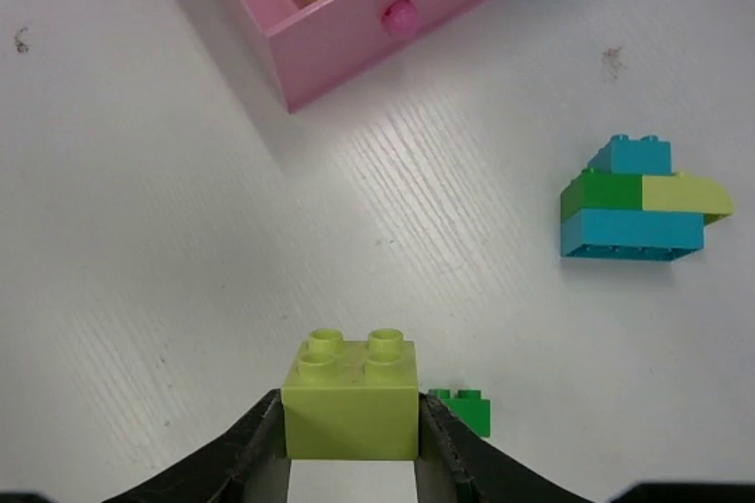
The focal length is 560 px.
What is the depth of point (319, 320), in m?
0.313
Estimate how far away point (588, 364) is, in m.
0.307
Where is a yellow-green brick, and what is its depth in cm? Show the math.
Location: (348, 390)
Edges: (282, 394), (417, 394)
Size in the image = 417 - 282 = 135 px
True size ≈ 3.0 cm
Depth = focal length · true size / size in the image = 560 · 3.0 / 135 = 12.4 cm
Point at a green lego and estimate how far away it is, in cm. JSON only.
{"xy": [592, 190], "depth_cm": 28.5}
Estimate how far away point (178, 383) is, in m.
0.311
